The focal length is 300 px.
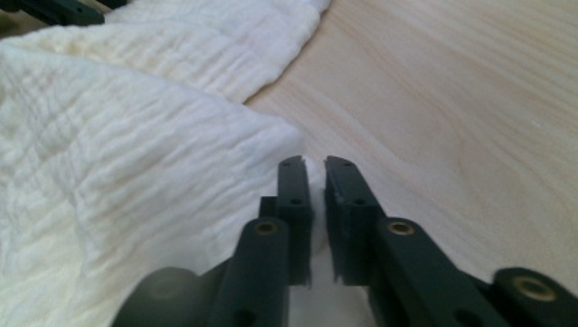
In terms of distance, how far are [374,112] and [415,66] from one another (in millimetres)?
33

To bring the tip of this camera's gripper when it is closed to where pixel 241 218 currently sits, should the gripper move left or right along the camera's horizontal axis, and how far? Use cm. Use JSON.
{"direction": "left", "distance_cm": 2.5}

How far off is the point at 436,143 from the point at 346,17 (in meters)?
0.092

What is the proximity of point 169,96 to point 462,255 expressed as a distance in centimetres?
13.7

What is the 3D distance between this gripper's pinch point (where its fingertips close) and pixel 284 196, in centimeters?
3.1

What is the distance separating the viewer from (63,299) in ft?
0.350

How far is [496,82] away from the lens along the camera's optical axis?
0.129m

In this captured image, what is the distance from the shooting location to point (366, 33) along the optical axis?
0.158 meters

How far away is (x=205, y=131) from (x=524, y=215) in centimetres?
12.6

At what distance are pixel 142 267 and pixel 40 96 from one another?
119 millimetres

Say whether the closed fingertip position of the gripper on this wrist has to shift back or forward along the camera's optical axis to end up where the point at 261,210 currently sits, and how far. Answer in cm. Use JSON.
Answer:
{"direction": "back", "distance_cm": 2.8}

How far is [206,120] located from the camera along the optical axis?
0.131 metres

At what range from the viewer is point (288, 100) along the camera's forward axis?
0.148m

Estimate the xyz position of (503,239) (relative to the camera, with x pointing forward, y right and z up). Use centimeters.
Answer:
(10.1, 7.4, -2.6)

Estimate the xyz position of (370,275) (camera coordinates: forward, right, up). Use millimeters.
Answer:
(74, 21, -28)

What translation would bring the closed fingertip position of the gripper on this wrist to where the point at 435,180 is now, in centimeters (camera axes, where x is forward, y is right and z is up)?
(0.3, 4.9, 0.2)

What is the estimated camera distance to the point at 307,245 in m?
0.079

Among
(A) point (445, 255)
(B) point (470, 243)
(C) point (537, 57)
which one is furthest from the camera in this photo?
(C) point (537, 57)

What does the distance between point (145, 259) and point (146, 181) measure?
32 mm

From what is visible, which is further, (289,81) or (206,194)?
(289,81)

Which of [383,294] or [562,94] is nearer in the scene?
[383,294]

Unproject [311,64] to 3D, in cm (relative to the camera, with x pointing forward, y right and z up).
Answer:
(15.5, 1.2, 5.2)

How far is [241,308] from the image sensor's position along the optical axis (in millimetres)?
47

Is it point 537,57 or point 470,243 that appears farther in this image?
point 537,57

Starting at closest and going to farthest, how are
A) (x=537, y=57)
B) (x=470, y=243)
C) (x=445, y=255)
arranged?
(x=445, y=255) < (x=470, y=243) < (x=537, y=57)

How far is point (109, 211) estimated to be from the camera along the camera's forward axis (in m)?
0.115

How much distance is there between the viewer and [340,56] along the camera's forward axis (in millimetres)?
154
